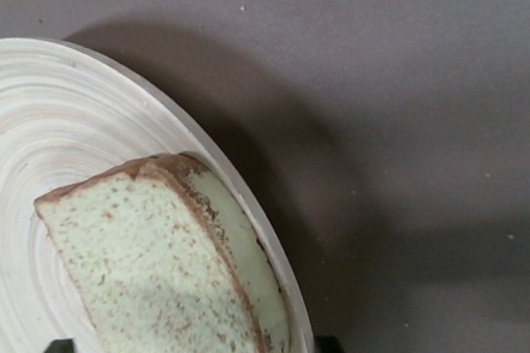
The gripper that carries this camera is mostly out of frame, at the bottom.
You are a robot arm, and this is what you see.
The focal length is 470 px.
Input: How far is the toast seen at (161,281) from me, looking through this camera?
(1) 2 inches
(2) 4 inches
(3) 8 inches
Output: 3
Input: Hey, is the hand aimed at the toast seen at (161,281) to within about 2 inches?
(1) Yes
(2) No
Output: 1
